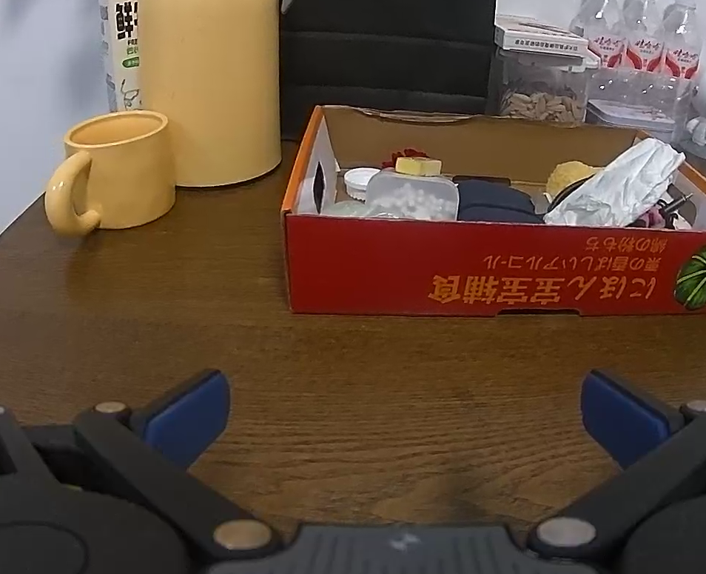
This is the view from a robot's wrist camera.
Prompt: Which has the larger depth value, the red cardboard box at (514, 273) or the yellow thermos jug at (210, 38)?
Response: the yellow thermos jug

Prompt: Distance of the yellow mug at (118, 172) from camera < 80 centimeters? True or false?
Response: true

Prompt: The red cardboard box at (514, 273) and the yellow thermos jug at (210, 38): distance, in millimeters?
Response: 323 millimeters

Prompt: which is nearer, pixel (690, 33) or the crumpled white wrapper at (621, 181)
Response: the crumpled white wrapper at (621, 181)

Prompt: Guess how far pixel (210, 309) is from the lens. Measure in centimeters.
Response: 35.2 centimeters

